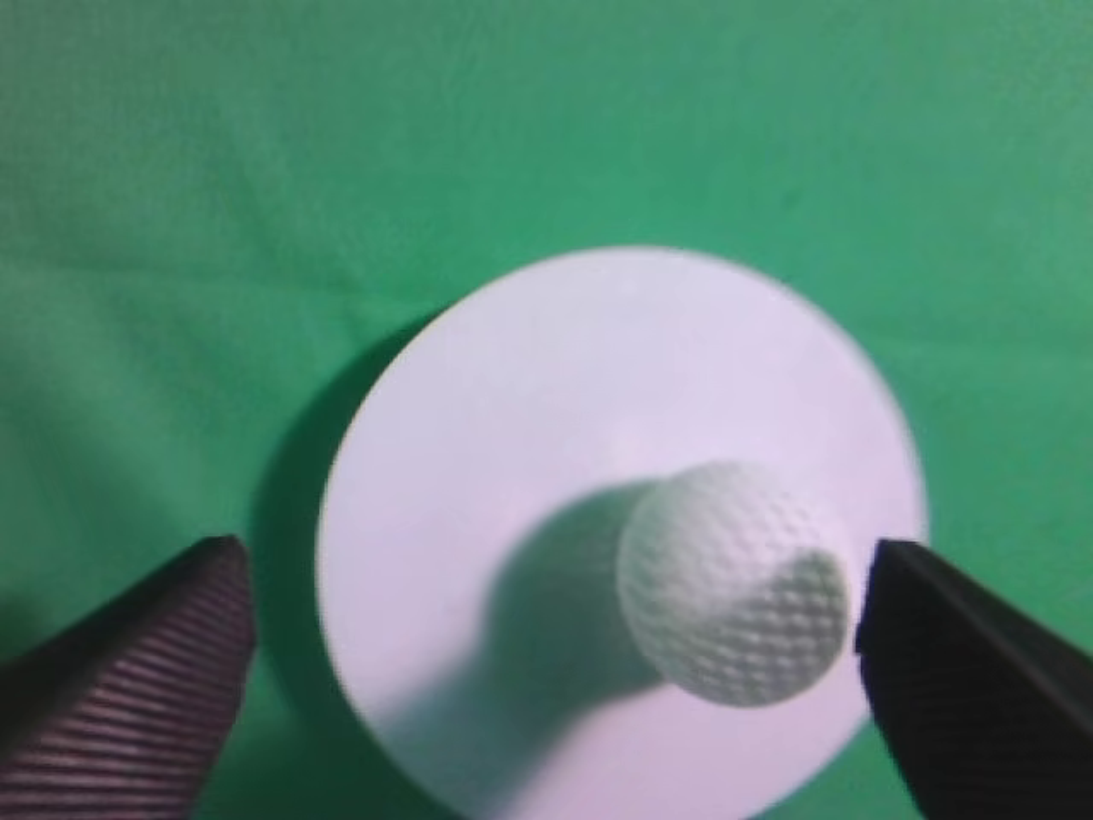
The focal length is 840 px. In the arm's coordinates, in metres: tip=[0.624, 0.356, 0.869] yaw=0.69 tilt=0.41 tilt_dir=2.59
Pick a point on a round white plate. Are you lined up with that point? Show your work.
Round white plate: at (514, 462)
Where the gripper would land: (593, 542)
Gap right in the image ≈ -0.016 m
Gap up in the image ≈ 0.016 m
Image right, in the arm's axes = (cos(yaw), sin(yaw)) = (cos(0.69), sin(0.69)) = (0.771, 0.637)
Image up, in the arm's axes = (-sin(yaw), cos(yaw)) = (-0.637, 0.771)
Move = gap right · image right + gap up · image up = -0.016 · (0.771, 0.637) + 0.016 · (-0.637, 0.771) = (-0.023, 0.002) m
Target = tip + move = (0.624, 0.356) + (-0.023, 0.002) = (0.601, 0.358) m
Distance to move = √((-0.023)² + 0.002²) = 0.023 m
Lined up (within 0.02 m)? 0.023 ≥ 0.02, so no
